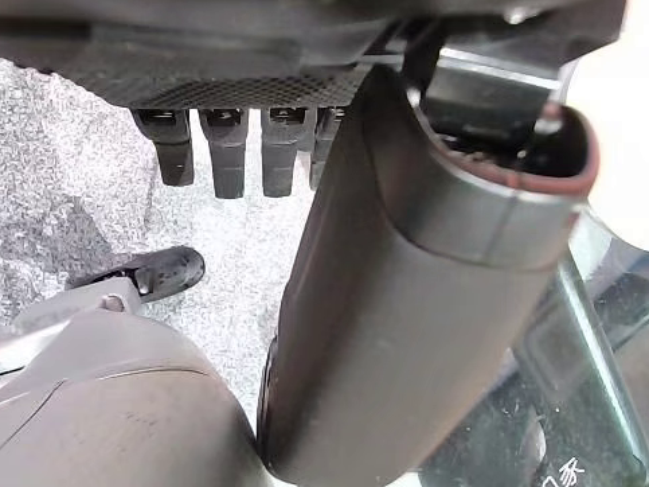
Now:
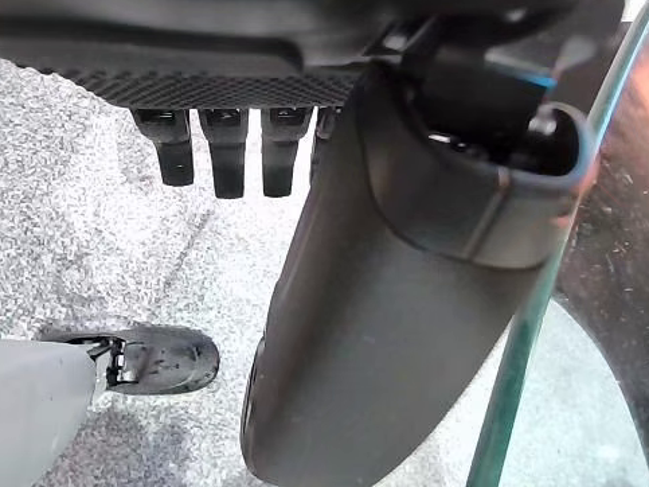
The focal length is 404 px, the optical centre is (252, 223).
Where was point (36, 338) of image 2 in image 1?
[68, 287]
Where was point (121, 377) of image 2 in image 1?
[141, 291]
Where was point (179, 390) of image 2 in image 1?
[182, 288]
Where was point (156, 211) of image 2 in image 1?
[116, 167]
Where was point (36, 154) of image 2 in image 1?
[0, 151]
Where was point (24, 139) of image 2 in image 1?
out of view
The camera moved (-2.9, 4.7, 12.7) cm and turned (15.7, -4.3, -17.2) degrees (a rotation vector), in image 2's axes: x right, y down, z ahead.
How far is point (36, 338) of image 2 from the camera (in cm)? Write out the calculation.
Match in image 1: (68, 287)
Lens distortion: small
Corrected for the turn = (68, 287) rotated by (-15.7, 4.3, 17.2) degrees = (65, 346)
Shift in x = 65 - 36 = 29 px
Pixels from centre = 65 - 252 = -187 px
Depth = (focal length · move right - pixels from centre · move ahead) / shift = (404 · (-2.9) - (-187) · 12.7) / 29 = (-1171.6 - (-2374.9)) / 29 = 1203.3 / 29 = 41.5 cm
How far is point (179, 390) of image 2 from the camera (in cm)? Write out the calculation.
Match in image 1: (182, 288)
Lens distortion: small
Corrected for the turn = (182, 288) rotated by (-15.7, 4.3, 17.2) degrees = (174, 385)
Shift in x = 174 - 179 = -5 px, too small to triangulate
Estimated depth ≈ 42.4 cm
